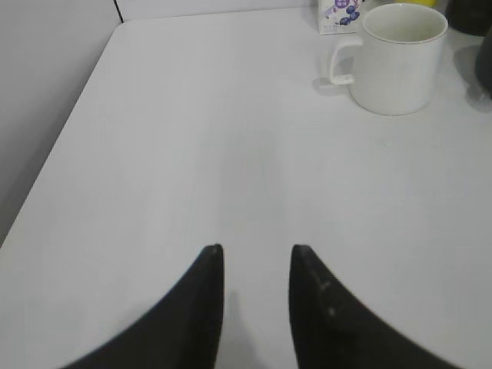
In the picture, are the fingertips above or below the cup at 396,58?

Below.

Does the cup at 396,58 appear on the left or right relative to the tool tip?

Right.

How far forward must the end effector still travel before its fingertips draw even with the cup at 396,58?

10.8 inches.

